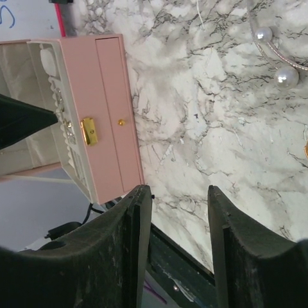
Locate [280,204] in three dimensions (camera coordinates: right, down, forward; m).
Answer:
(0.105, 0.042, 0.218)

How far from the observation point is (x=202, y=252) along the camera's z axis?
0.360 m

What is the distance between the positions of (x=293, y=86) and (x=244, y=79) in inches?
1.88

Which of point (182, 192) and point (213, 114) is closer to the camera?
point (213, 114)

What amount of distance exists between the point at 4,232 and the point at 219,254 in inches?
32.64

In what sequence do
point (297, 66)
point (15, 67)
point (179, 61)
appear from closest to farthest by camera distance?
point (297, 66)
point (179, 61)
point (15, 67)

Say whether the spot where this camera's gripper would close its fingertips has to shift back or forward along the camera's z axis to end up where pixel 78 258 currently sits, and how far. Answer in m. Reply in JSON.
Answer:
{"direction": "back", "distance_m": 0.092}

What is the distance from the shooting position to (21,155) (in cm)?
54.2

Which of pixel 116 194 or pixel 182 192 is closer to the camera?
pixel 182 192

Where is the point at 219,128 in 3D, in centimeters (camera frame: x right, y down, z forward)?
(6.1, -2.4, 25.6)

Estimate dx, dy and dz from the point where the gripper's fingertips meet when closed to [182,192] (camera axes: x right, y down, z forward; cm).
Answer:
(2.4, 2.9, 20.6)

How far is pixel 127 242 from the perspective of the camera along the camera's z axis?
0.095 meters

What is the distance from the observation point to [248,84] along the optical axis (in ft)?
0.688

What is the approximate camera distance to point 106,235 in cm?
8.2

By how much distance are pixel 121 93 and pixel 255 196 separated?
9.13 inches

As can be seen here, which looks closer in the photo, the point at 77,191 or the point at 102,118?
the point at 102,118

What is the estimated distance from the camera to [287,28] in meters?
0.168

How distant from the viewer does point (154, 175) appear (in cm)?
41.1

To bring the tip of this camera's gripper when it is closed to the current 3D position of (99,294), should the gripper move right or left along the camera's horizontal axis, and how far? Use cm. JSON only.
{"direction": "left", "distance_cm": 2.6}

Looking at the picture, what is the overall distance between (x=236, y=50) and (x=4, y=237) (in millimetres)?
796

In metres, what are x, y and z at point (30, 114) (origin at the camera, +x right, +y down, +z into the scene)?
(-0.160, -0.053, 0.387)

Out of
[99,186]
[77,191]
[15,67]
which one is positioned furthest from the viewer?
[77,191]

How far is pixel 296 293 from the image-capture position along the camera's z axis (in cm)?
3.3

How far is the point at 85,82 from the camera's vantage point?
35.8cm

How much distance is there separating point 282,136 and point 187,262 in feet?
0.926

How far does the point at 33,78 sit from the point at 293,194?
453 mm

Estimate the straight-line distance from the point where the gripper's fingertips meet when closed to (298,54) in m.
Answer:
0.116
